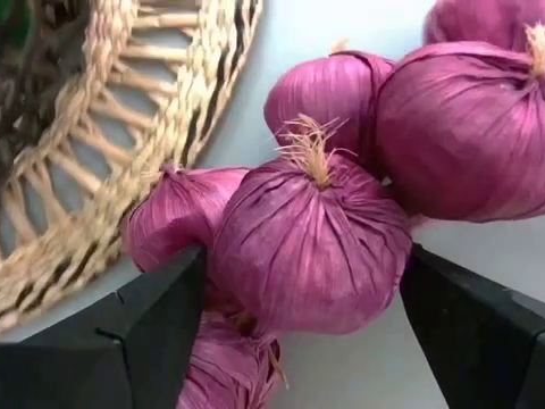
Query: I wonder if the surface at (120, 26) is further away from the camera than the surface at (269, 172). Format: JSON
Result: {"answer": true}
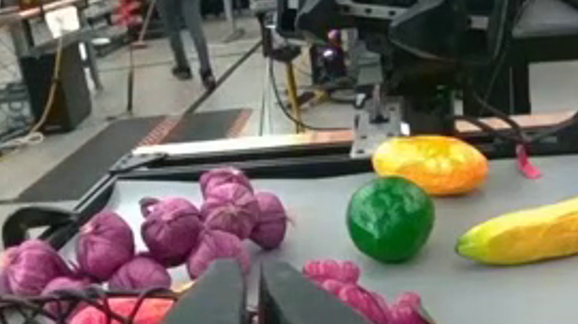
Query: I wonder if the surface at (263, 197) is further away from the camera than the surface at (35, 150). Format: JSON
Result: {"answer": false}
